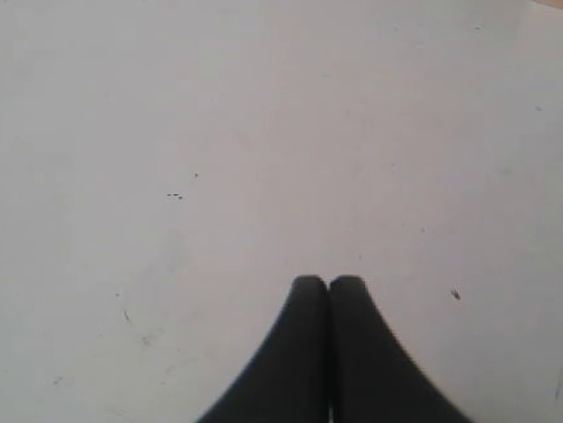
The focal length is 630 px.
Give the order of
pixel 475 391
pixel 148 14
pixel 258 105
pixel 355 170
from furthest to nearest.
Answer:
pixel 148 14
pixel 258 105
pixel 355 170
pixel 475 391

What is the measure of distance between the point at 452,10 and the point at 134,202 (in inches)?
10.36

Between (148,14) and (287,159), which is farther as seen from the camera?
(148,14)

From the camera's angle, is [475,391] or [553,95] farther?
[553,95]

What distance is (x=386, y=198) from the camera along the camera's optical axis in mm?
327

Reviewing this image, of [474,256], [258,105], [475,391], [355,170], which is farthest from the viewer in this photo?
[258,105]

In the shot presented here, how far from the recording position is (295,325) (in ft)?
0.324

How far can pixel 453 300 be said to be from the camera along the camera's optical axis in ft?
0.912

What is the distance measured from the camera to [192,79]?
42.5cm

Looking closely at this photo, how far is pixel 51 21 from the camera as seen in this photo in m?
0.500

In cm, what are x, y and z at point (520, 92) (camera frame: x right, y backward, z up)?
(14.5, -37.0, 7.2)

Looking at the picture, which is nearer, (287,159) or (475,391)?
(475,391)

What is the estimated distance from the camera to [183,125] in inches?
15.45

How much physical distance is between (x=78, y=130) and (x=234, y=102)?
9.9 centimetres

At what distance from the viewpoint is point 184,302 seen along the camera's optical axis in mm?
298

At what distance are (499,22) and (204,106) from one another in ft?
0.696

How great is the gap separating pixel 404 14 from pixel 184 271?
258 millimetres

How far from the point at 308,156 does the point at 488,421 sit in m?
0.173

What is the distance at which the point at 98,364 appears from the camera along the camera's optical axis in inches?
11.08

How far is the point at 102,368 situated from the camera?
0.917 feet

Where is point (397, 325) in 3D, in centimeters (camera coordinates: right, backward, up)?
(4.7, -25.9, -4.6)

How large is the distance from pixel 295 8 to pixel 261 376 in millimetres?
426

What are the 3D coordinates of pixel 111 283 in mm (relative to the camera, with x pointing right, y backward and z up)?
(-81, -313, -34)
